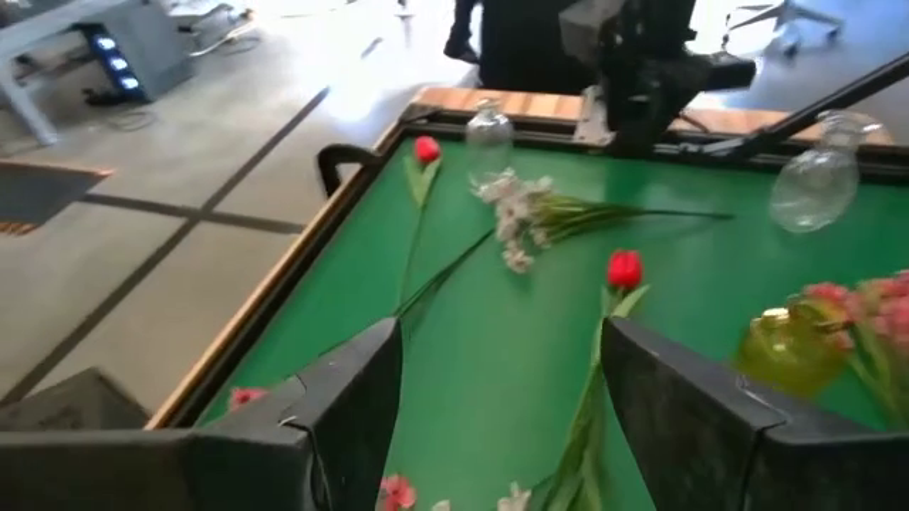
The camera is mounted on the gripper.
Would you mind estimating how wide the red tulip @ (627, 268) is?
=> 3.7 centimetres
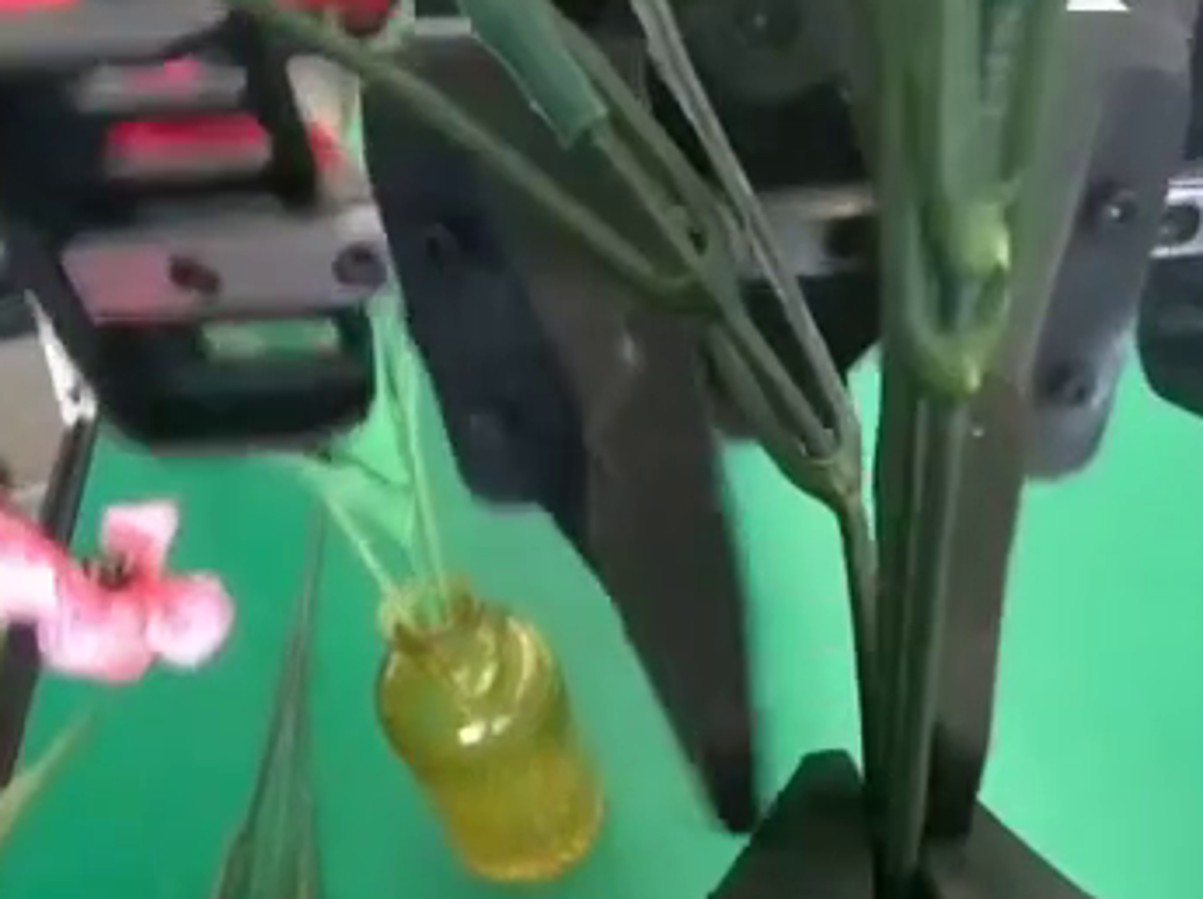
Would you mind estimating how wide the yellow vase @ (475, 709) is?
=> 5.6 centimetres
